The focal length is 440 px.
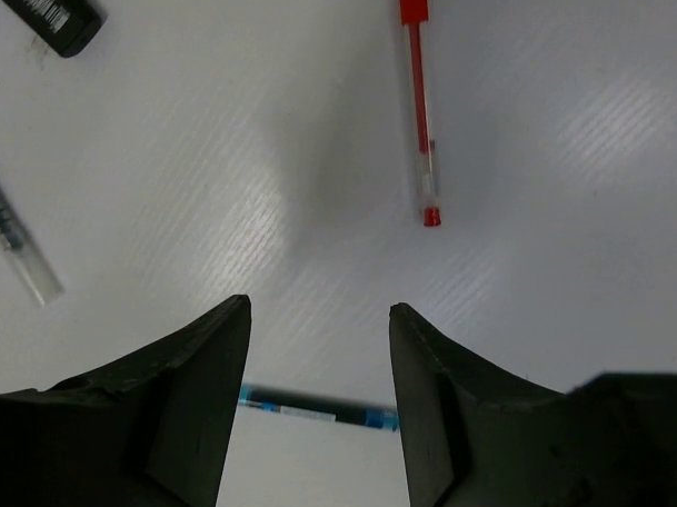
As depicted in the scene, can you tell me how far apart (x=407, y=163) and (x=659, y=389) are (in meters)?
0.168

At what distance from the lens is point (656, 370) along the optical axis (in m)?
0.224

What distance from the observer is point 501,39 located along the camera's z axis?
176 millimetres

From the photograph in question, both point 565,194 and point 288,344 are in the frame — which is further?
point 288,344

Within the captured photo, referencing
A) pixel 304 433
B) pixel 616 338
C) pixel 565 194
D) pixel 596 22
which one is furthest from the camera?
pixel 304 433

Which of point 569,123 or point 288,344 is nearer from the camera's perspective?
point 569,123

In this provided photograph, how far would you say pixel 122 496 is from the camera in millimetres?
68

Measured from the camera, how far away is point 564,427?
0.133 ft

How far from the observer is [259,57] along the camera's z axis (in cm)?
18.2

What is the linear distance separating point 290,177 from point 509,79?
0.332ft

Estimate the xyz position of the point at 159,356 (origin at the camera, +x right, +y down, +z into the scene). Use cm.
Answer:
(-3.8, 2.2, 9.1)

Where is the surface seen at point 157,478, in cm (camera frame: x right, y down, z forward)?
(-3.2, 3.9, 7.5)

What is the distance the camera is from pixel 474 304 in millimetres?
216

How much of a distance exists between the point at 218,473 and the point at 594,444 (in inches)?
4.06

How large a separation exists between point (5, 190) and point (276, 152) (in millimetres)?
133

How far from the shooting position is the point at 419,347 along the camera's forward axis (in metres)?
0.099

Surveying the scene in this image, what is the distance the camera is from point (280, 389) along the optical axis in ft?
0.777

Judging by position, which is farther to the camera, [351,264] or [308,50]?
[351,264]

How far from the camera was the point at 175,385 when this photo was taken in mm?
83

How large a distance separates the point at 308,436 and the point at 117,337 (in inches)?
4.66

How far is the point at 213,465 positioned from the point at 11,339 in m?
0.191

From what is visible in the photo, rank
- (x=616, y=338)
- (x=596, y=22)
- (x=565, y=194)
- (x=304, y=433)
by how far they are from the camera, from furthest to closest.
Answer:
(x=304, y=433) → (x=616, y=338) → (x=565, y=194) → (x=596, y=22)

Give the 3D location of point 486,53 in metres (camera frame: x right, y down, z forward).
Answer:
(0.060, -0.081, 0.178)
